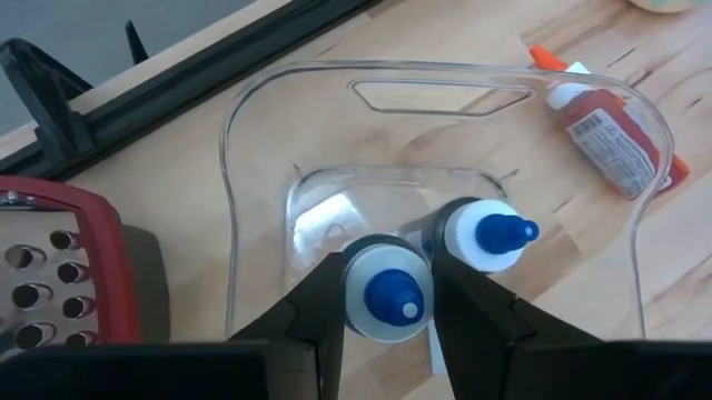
### If the blue cap @ column 392, row 293 tows the white cap @ column 564, row 90 behind it, which way is the pair heading in the image, left or right?
left

### Suppose you stand behind the camera facing the same way. Which shoulder, left or right, is the white cap @ column 564, row 90 farther from?
left

